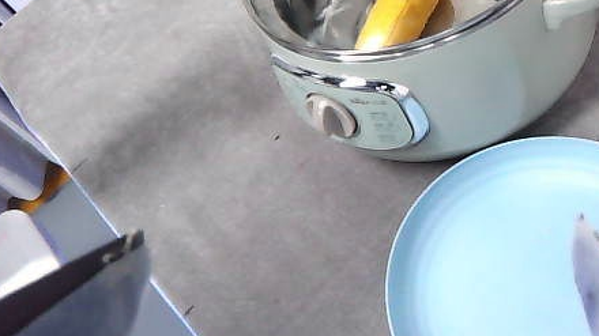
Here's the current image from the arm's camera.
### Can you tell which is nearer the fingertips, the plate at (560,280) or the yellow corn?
the plate

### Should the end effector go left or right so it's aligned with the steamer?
right

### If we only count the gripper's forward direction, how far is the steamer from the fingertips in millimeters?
approximately 256 millimeters

